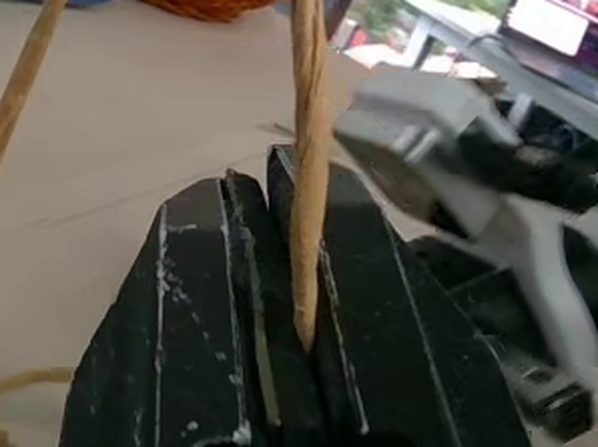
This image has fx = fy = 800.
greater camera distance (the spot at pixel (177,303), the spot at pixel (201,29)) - the spot at pixel (201,29)
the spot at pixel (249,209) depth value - 8.0 cm
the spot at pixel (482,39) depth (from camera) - 156.4 cm
